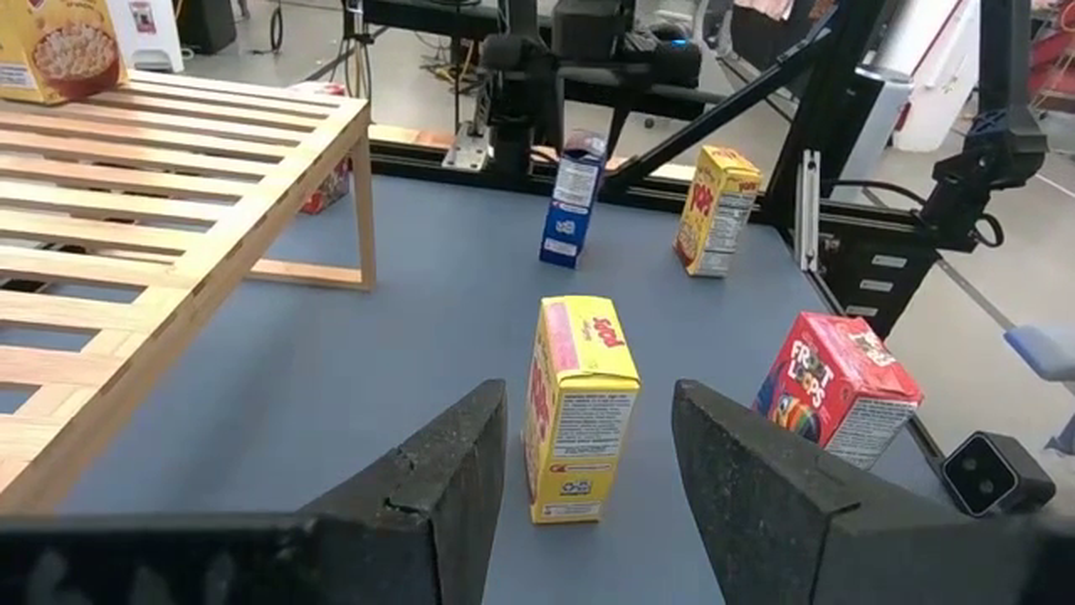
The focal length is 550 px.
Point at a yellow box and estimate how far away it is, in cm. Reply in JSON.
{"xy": [576, 404], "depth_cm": 26.9}
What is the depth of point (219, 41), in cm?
367.6
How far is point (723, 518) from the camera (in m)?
0.082
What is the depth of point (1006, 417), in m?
1.748
